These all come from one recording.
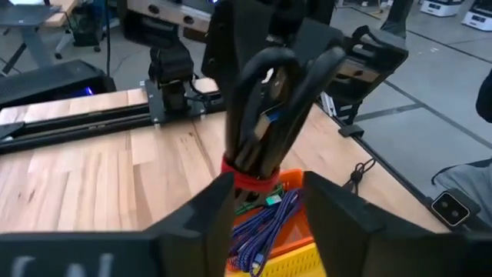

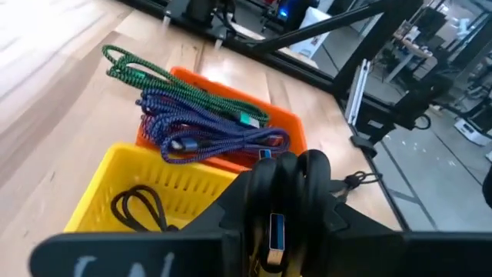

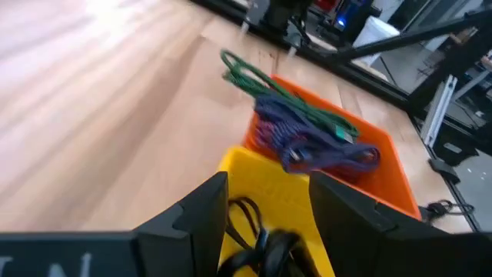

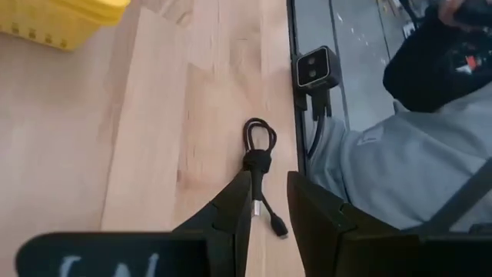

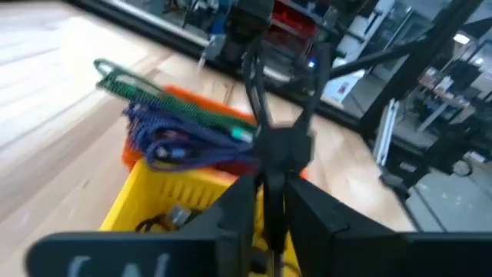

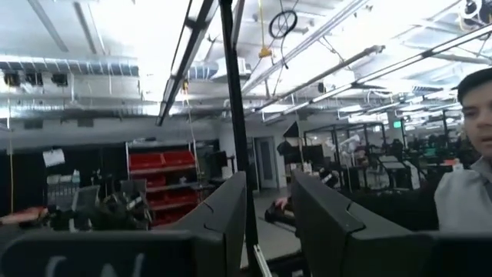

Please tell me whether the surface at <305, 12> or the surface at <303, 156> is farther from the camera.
surface at <303, 156>
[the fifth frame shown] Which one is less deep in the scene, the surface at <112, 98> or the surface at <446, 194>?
surface at <112, 98>
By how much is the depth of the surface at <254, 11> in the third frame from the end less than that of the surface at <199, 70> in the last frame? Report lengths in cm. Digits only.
371
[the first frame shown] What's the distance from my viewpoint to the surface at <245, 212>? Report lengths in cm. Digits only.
34
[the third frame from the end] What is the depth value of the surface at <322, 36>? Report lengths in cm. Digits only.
244
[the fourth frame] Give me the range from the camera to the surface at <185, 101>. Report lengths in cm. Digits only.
21
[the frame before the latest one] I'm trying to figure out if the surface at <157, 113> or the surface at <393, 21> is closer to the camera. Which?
surface at <157, 113>
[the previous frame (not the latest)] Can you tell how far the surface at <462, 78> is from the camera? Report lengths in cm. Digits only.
423
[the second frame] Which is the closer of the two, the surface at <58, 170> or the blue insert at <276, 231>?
blue insert at <276, 231>
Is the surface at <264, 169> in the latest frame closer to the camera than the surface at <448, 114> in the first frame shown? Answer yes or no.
No.
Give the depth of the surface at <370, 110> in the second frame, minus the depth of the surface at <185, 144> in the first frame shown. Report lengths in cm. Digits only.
11
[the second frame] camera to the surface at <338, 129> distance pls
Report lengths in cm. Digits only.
50
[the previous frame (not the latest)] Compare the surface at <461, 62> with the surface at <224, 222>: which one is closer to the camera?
surface at <224, 222>
